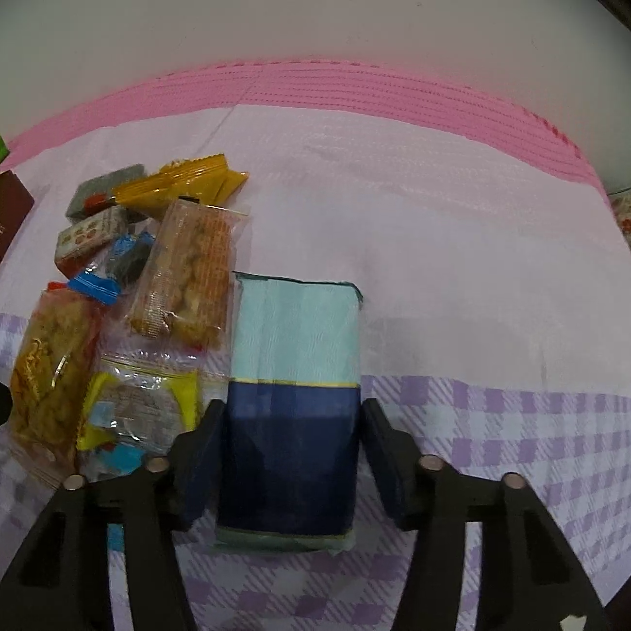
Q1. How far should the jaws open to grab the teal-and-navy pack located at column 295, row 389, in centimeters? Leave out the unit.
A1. 5.0

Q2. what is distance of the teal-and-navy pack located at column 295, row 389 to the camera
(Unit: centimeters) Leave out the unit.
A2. 10.9

